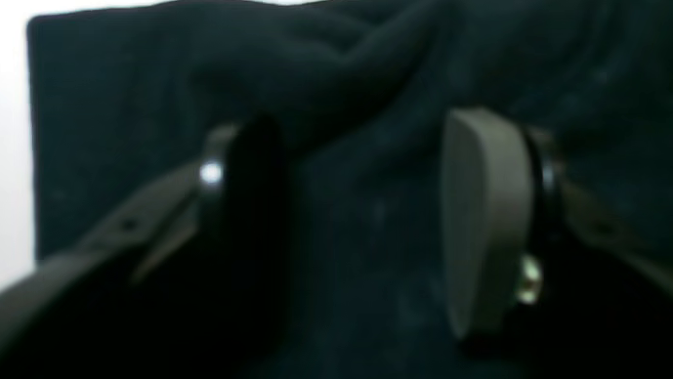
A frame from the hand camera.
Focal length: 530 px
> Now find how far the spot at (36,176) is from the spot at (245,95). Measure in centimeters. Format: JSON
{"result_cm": 6}
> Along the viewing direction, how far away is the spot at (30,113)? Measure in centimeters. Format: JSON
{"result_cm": 14}
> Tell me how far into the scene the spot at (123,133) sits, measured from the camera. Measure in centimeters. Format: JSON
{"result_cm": 13}
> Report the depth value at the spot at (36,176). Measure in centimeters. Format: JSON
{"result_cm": 14}
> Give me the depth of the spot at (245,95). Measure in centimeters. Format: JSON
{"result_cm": 13}
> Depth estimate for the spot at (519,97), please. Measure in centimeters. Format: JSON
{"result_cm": 13}
